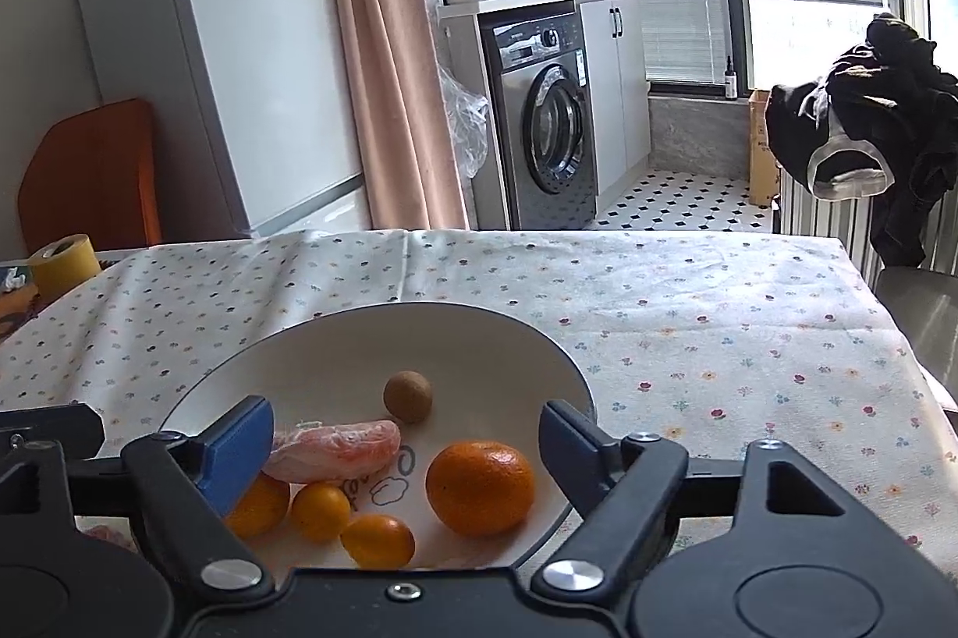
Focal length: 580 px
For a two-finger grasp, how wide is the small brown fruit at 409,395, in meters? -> 0.026
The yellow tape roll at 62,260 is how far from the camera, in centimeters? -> 55.0
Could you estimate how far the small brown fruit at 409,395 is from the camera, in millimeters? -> 287
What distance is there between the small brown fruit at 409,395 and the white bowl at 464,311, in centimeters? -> 6.1
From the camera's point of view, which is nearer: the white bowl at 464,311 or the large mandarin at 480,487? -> large mandarin
